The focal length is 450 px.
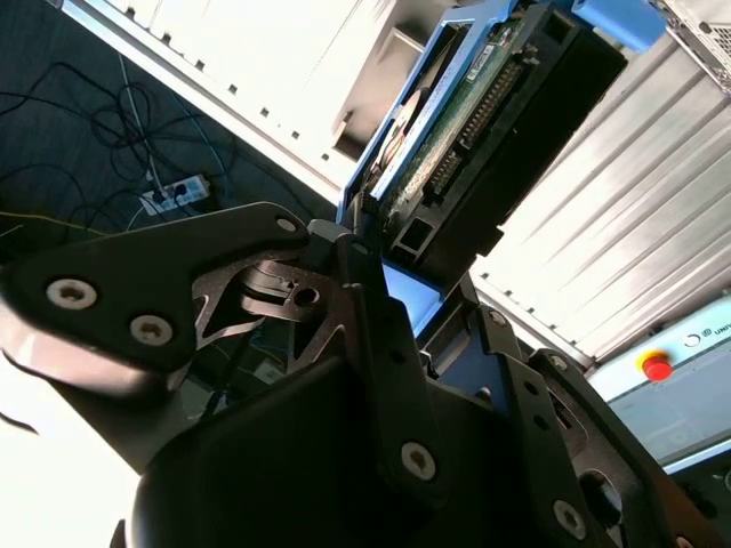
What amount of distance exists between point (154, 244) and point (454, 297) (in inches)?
3.51

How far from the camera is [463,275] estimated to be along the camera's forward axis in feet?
0.449

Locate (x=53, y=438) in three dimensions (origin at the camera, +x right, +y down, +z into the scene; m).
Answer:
(-0.047, 0.025, 0.067)

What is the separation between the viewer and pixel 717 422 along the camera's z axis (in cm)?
58.9

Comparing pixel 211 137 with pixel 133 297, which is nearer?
pixel 133 297

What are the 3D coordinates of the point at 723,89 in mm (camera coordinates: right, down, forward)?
(337, -171, 419)

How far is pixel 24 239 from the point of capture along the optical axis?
1.568 meters

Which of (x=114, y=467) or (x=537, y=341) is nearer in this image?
(x=114, y=467)

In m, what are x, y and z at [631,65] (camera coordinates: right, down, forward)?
(0.255, -0.197, 0.427)

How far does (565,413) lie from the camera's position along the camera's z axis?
11.4cm

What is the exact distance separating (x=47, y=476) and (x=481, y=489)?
0.232ft

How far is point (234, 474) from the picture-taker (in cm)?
5.9

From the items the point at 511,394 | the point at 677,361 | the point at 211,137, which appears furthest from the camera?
the point at 211,137

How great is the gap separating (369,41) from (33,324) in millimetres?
446

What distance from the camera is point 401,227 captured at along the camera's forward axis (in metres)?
0.133

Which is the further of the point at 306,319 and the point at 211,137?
the point at 211,137

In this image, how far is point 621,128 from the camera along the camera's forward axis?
455 millimetres

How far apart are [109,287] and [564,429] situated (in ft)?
0.352

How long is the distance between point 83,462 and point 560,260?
0.546 meters

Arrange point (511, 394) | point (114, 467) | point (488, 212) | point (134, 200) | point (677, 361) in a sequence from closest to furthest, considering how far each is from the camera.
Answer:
point (114, 467) < point (511, 394) < point (488, 212) < point (677, 361) < point (134, 200)

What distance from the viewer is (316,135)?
49.2cm

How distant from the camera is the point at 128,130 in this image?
1366mm

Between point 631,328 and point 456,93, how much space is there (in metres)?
0.549
